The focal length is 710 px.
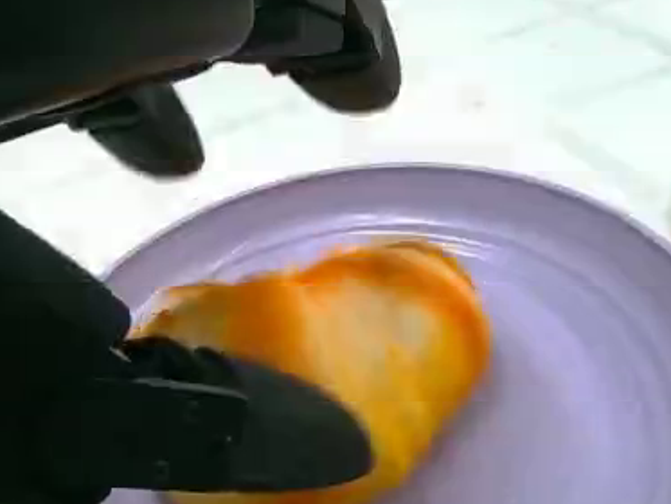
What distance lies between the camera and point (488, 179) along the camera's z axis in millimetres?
268

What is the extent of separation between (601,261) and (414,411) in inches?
3.60

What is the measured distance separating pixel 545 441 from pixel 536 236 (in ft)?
0.256

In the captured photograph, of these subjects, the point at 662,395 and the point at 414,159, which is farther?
the point at 414,159

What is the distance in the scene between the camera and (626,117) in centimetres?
34.1

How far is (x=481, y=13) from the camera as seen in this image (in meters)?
0.475

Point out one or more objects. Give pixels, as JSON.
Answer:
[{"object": "bread", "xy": [346, 357]}]

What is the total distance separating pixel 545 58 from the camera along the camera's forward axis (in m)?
0.406

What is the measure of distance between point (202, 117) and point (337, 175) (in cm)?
16.1

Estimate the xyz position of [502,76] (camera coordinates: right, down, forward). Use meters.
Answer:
(0.091, -0.097, 0.396)

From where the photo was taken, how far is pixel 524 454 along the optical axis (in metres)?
0.200

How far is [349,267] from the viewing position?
0.657 ft

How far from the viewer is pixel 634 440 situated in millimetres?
195

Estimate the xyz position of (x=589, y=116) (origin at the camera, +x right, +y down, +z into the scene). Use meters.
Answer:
(0.120, -0.065, 0.349)

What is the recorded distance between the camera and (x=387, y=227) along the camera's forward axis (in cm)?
27.7

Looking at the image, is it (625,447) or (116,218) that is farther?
(116,218)

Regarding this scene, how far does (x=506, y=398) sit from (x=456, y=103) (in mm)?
204
